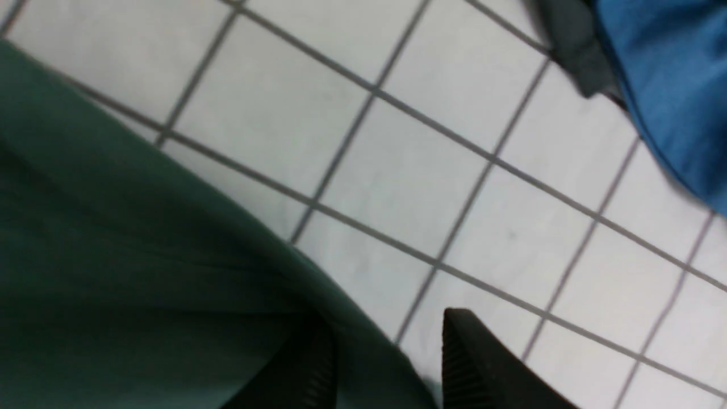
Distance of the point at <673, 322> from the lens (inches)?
That's 8in.
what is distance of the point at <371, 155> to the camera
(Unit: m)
The depth is 0.16m.
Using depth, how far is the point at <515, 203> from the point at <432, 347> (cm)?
Straight line: 6cm.
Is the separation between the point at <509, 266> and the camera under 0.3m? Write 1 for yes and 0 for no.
1
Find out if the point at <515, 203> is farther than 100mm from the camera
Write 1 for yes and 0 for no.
1
